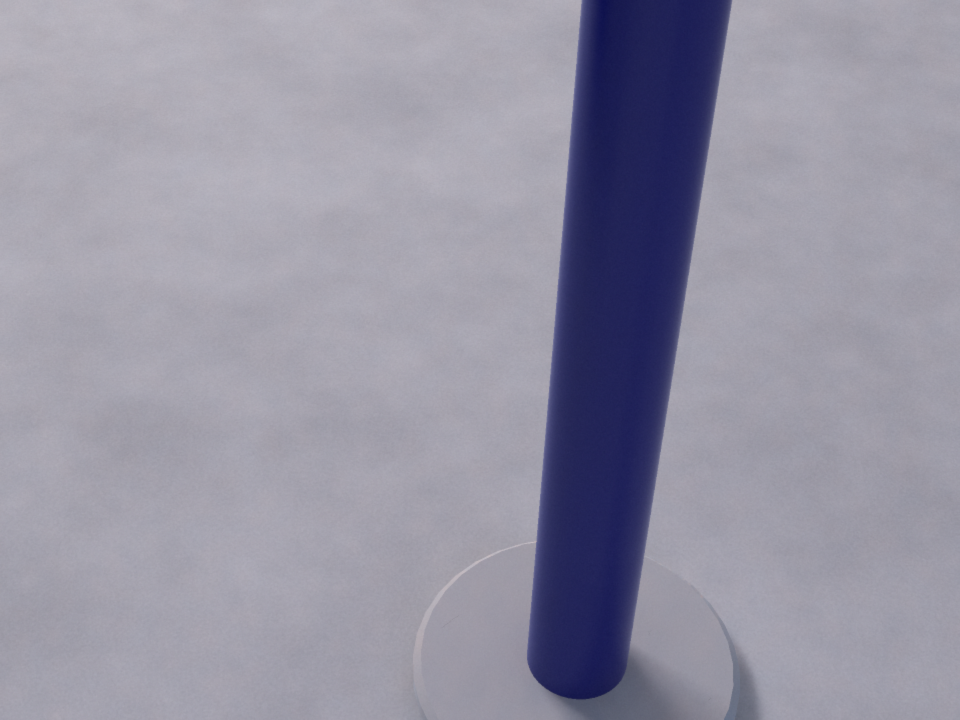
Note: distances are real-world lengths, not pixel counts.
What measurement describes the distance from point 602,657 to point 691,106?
15.3cm

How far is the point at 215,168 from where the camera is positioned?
1.785 ft

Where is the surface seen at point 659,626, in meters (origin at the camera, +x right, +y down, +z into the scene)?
(0.047, 0.069, 0.381)

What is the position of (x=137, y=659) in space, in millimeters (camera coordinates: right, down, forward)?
(-88, 77, 378)

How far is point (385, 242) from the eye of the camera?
0.513 metres

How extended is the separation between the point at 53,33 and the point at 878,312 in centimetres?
35.6

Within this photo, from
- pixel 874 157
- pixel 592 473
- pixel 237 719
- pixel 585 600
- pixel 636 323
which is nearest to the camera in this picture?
pixel 636 323

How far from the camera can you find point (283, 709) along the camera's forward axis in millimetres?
368

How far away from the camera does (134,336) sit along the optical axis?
0.472 metres

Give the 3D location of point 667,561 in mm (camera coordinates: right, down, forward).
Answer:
(52, 56, 408)

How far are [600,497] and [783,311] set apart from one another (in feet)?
0.649

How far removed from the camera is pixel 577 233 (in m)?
0.275

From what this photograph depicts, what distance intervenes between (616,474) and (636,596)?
2.00 inches

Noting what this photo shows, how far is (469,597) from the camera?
0.386m

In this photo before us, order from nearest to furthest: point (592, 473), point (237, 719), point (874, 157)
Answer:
1. point (592, 473)
2. point (237, 719)
3. point (874, 157)

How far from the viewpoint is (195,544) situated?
0.407m

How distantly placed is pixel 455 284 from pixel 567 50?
165mm

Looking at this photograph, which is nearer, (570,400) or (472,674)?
(570,400)

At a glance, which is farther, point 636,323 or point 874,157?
point 874,157

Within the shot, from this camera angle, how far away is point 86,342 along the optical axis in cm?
46.9

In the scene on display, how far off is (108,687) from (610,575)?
0.439 feet

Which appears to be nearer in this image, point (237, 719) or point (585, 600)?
point (585, 600)

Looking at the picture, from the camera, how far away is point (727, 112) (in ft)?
1.916
